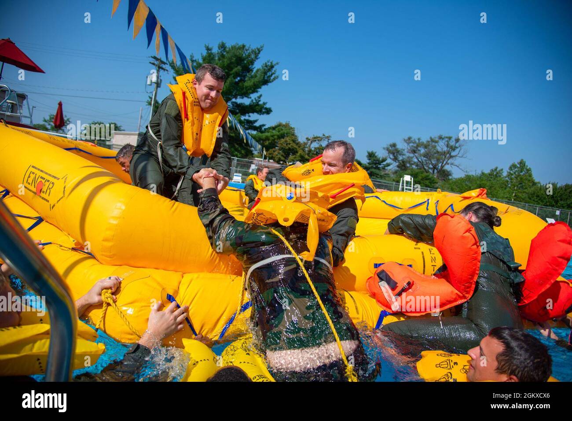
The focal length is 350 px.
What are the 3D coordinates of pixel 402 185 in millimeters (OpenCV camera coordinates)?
(5569, -1211, 16609)

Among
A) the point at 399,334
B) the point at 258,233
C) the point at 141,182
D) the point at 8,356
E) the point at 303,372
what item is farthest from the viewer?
the point at 141,182

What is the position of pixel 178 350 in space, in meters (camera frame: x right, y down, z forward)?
(-0.59, 0.77, 1.90)

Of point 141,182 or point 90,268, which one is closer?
point 90,268

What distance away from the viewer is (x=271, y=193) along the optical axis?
2301 millimetres

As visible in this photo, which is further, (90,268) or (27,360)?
(90,268)

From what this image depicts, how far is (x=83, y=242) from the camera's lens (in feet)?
7.82

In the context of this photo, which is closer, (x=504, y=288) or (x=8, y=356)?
(x=8, y=356)

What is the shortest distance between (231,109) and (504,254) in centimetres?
1887

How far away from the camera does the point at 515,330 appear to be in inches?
66.3

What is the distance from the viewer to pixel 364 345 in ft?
7.82

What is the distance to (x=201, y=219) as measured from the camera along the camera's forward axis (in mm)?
2354

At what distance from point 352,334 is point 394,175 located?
3731 cm

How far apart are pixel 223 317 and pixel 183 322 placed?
0.29m

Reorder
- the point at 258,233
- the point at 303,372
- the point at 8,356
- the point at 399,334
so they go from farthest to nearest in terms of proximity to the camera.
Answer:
the point at 399,334 > the point at 258,233 > the point at 303,372 > the point at 8,356

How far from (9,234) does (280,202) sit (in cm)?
151

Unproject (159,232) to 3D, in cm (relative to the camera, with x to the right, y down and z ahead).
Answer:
(-85, 15, 232)

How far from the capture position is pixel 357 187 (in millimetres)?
2957

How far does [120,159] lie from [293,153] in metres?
21.1

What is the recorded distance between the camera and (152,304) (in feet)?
6.89

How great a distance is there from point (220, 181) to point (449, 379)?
6.58 ft

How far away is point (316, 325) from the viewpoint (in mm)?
1778

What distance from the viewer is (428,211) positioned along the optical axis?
5.42 m
